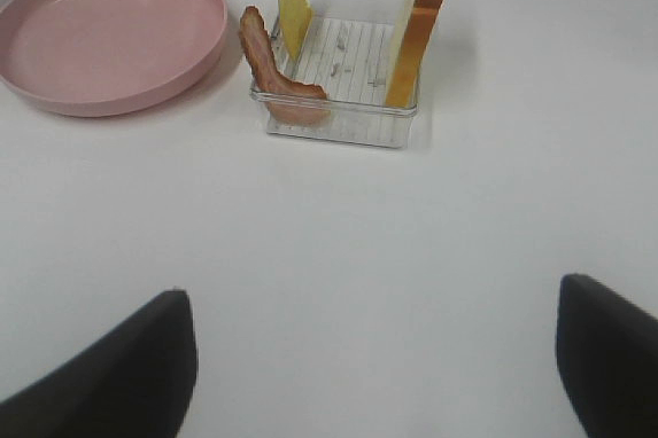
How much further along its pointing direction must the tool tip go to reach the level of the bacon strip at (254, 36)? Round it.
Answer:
35 cm
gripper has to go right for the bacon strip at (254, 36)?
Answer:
Nope
